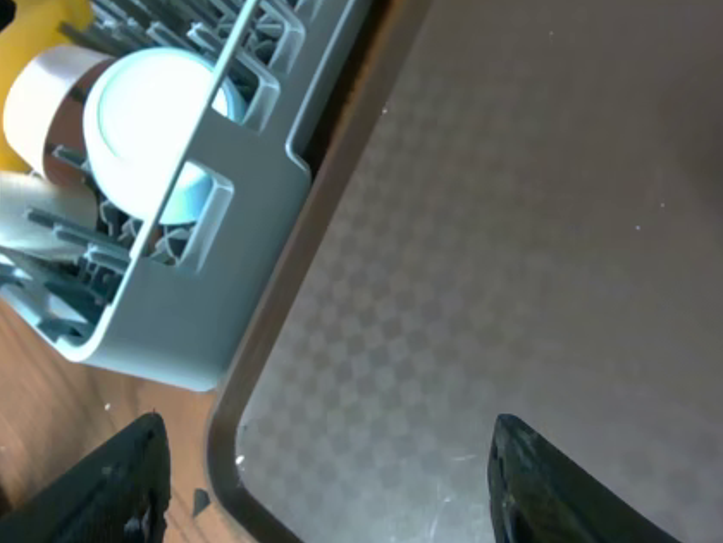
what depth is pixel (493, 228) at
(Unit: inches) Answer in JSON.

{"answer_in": 12.0}

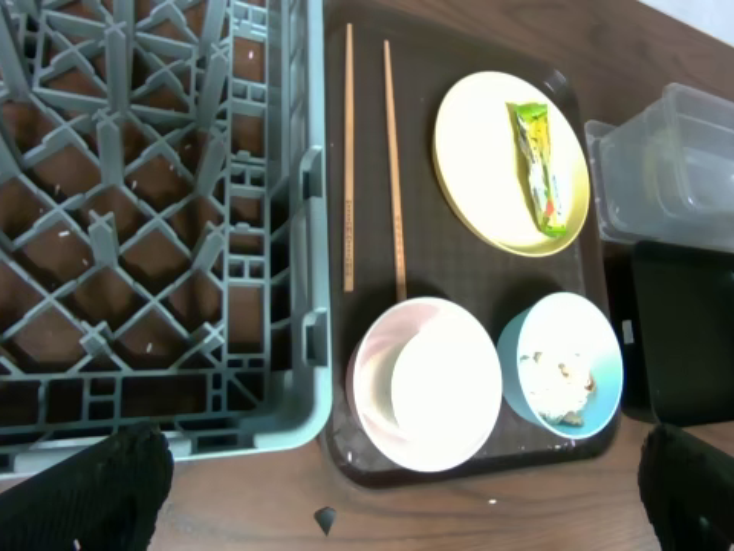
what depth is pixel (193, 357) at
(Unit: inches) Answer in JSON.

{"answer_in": 12.6}

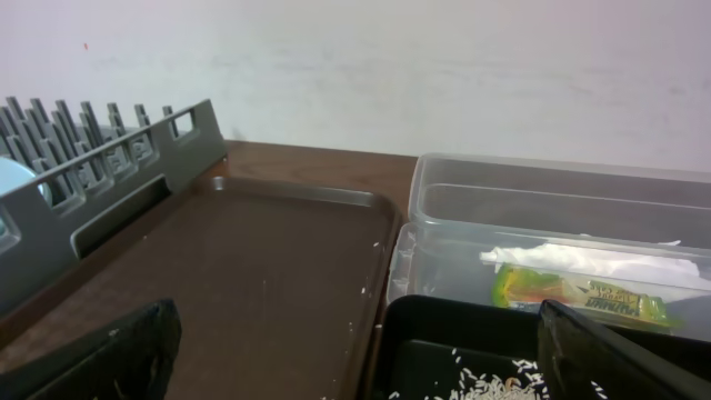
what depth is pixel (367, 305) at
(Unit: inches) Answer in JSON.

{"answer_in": 12.8}

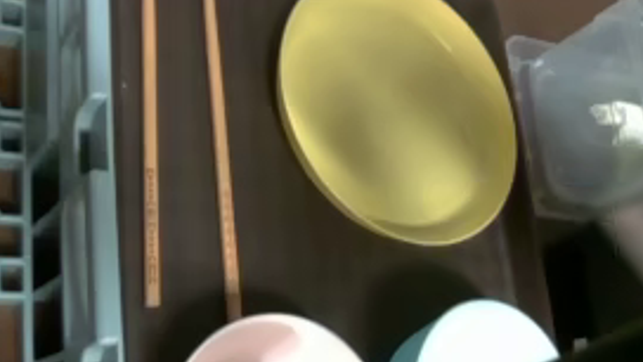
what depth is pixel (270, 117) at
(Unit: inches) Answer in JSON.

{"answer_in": 18.0}

